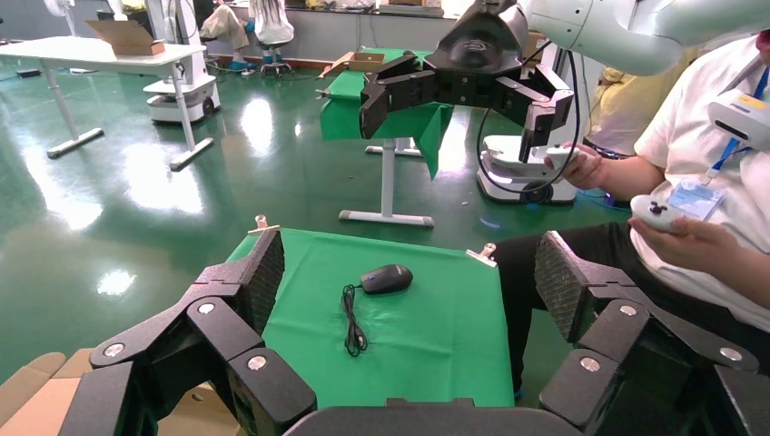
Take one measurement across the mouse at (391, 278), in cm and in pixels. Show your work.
Real size ≈ 10.3 cm
Opposite edges: (361, 286), (411, 273)
Size in pixels = sqrt((411 - 361)^2 + (286 - 273)^2) = 52 px
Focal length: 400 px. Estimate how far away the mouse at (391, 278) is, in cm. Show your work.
Distance from the camera = focal length * real size / size in pixels = 400 * 10.3 / 52 = 79.2 cm
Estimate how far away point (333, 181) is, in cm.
269.7
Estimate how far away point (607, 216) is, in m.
2.448
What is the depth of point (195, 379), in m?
0.103
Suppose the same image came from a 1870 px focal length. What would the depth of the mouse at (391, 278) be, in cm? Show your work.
Distance from the camera = focal length * real size / size in pixels = 1870 * 10.3 / 52 = 370.4 cm
